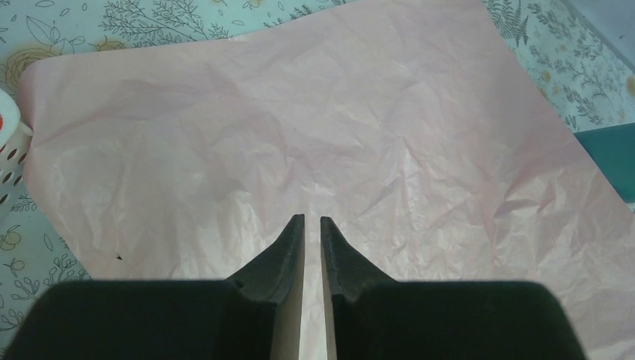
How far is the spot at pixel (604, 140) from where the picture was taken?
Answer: Estimated at 14.0 inches.
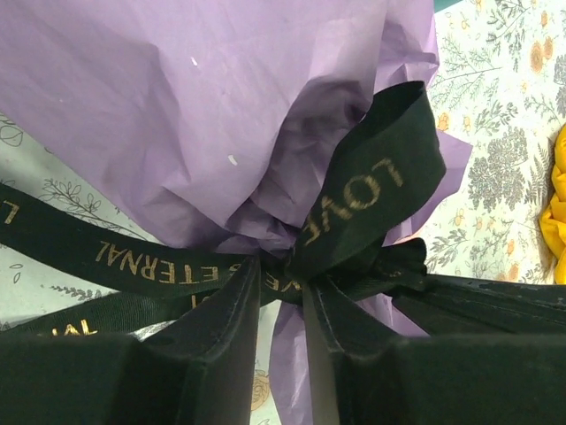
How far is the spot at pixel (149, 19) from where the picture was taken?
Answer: Estimated at 3.6 inches.
